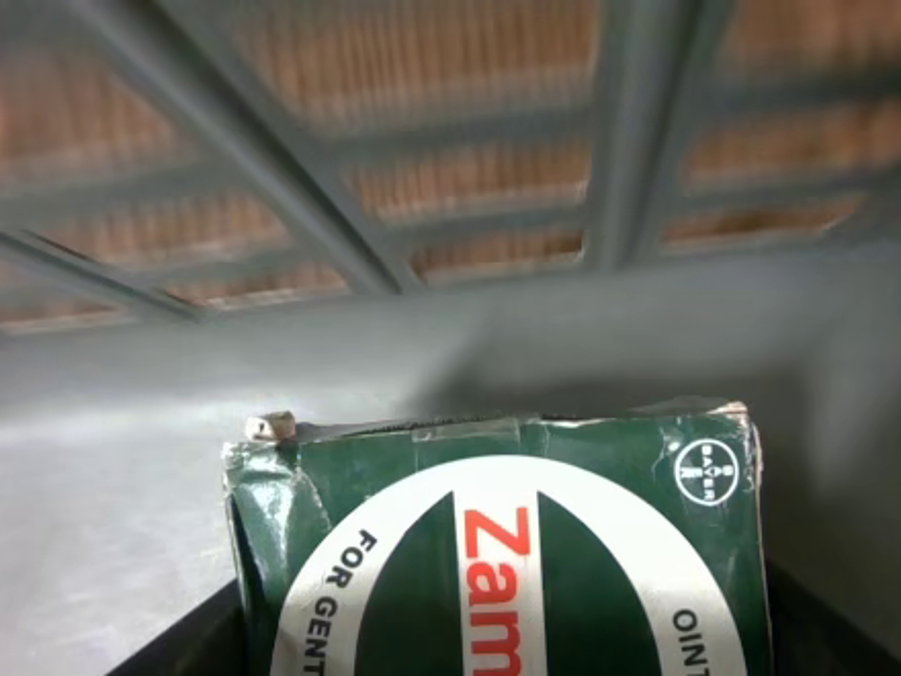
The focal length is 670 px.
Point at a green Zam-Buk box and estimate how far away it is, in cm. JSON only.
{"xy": [500, 566], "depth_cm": 6.9}
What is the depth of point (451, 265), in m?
0.097
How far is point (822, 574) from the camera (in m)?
0.109
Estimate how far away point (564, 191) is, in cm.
7.6
